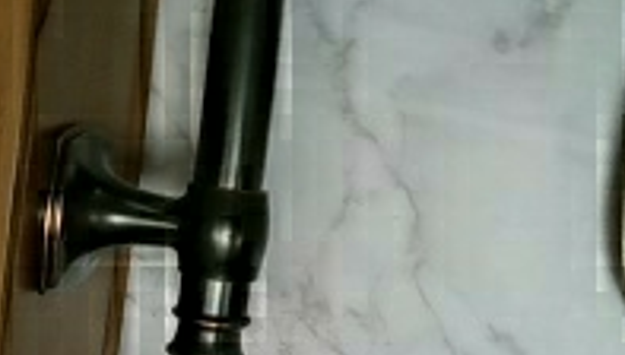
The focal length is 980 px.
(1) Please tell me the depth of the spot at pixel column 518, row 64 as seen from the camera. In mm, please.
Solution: 359 mm
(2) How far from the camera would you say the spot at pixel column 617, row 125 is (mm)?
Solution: 356 mm
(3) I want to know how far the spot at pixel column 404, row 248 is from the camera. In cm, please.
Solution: 36.8 cm
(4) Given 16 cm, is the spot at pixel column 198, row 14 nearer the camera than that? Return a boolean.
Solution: False
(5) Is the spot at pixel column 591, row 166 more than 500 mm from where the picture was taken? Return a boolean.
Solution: False
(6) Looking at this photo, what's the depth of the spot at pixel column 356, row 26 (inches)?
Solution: 14.4 in
